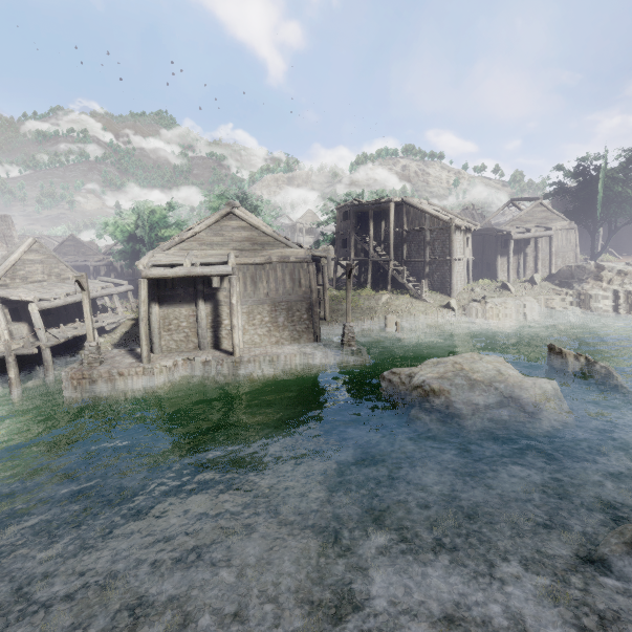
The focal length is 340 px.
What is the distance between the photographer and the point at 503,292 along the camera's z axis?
101ft

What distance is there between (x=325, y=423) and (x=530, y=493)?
689 centimetres

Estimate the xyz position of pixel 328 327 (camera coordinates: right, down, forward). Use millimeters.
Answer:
(989, 899, 26242)

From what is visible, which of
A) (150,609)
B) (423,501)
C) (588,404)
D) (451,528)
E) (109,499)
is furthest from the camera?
(588,404)

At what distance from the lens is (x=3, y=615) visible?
6.09 meters

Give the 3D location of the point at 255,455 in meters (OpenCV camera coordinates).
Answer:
(-2.02, 4.64, 11.20)

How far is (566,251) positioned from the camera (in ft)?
119

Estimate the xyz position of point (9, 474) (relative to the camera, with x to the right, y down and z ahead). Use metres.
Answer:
(-10.03, 5.19, 11.12)

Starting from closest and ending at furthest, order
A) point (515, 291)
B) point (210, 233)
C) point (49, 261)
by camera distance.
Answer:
point (210, 233), point (49, 261), point (515, 291)

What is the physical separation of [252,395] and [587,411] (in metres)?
13.9

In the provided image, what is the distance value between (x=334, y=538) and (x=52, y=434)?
12.7 meters

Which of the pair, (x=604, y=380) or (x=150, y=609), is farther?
(x=604, y=380)

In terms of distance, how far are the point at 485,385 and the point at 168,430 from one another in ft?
41.1

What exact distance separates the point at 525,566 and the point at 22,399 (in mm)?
22217

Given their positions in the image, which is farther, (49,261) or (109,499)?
(49,261)

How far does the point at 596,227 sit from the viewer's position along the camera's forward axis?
38127mm

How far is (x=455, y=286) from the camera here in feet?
99.2

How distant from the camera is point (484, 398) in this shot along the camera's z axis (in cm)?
1224

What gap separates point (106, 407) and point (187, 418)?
198 inches

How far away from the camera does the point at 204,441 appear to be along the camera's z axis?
12.4m

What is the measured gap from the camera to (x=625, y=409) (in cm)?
1274

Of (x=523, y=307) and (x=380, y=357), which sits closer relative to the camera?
(x=380, y=357)

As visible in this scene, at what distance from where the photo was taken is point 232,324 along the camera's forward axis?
18538mm
